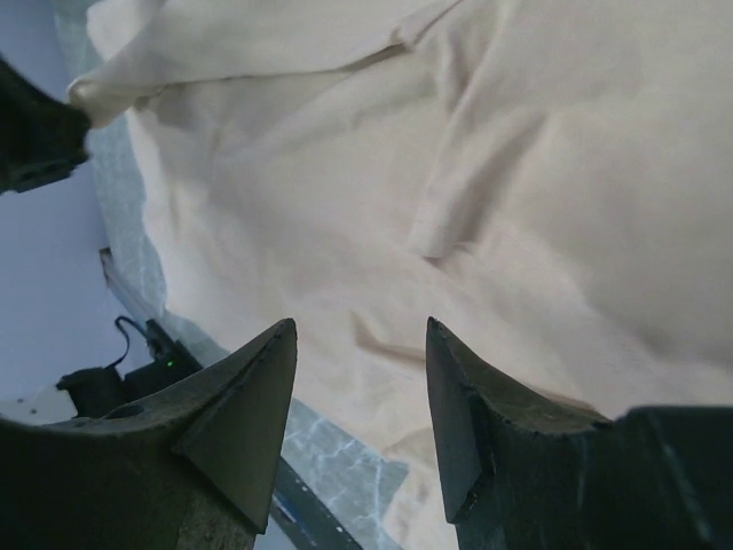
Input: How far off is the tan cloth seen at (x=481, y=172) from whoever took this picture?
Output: About 17.8 cm.
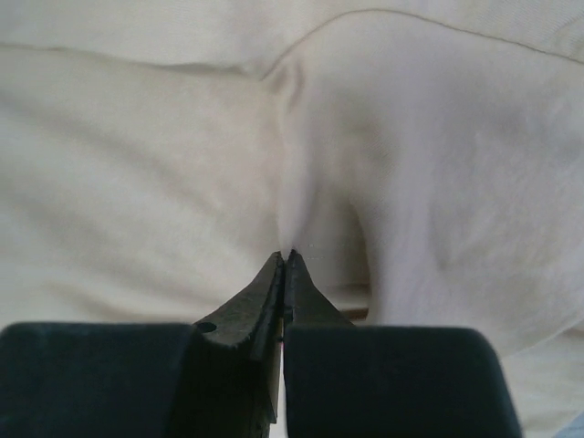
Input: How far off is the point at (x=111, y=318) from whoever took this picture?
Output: About 17.4 cm.
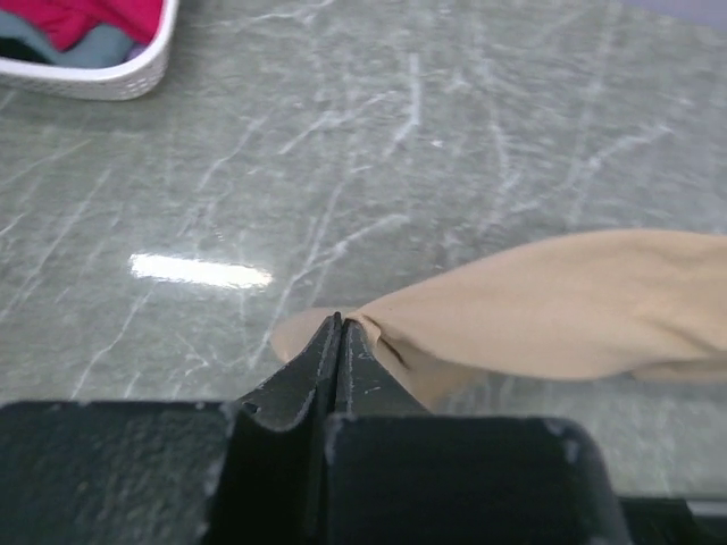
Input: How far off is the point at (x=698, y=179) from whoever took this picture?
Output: About 64.9 cm.
